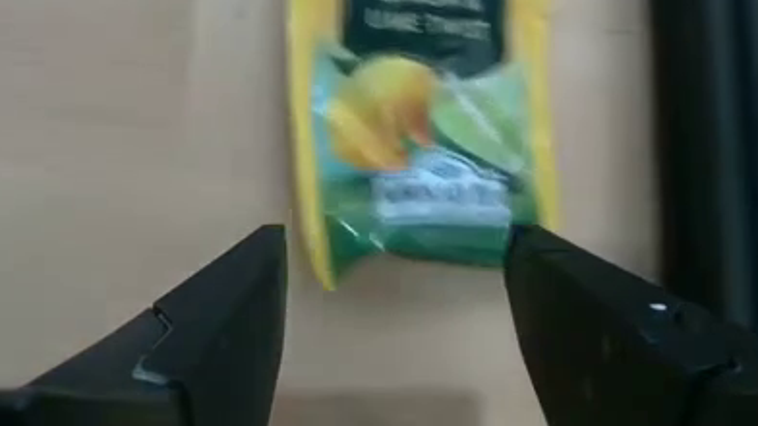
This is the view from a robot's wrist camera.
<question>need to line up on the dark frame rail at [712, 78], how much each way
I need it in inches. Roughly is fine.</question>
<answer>Right 3 inches, then up 1 inch.</answer>
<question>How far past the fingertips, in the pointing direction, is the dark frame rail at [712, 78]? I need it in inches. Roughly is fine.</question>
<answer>2 inches.</answer>
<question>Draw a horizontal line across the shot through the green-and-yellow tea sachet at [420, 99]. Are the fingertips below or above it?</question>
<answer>In the shot, the fingertips are below the green-and-yellow tea sachet at [420, 99].</answer>
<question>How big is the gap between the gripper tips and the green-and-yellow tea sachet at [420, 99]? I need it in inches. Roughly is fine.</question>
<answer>2 inches.</answer>
